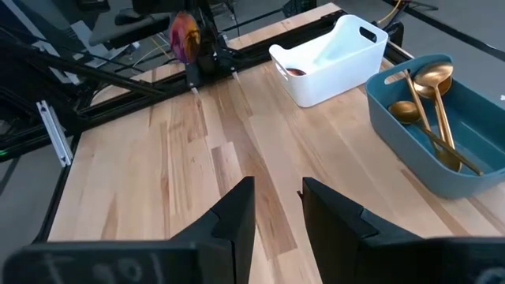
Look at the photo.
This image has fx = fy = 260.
Question: Report fingertip-to-teal bin seen at 476,115 range. A rough figure will do. Don't use digits.
Answer: four hundred millimetres

Question: How far should you strafe to line up with the white bin seen at 330,79? A rough figure will do. Don't use digits.
Answer: one hundred twenty millimetres to the right

Question: Distance from the jaw tips to the white bin seen at 330,79 along the approach axis? A rough figure will do. Don't use digits.
Answer: three hundred seventy-eight millimetres

